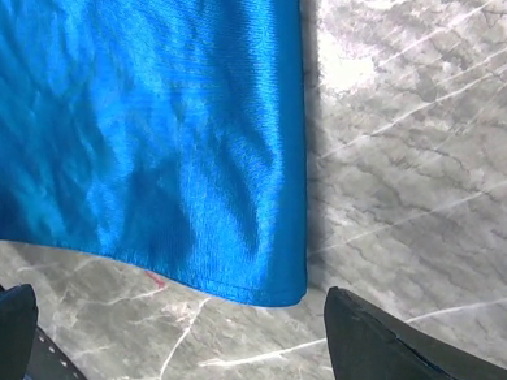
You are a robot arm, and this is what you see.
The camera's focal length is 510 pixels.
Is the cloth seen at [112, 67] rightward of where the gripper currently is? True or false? False.
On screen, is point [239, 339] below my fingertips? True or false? True.
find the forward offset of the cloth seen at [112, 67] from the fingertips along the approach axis 126mm forward.
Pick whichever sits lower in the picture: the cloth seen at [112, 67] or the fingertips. The fingertips.
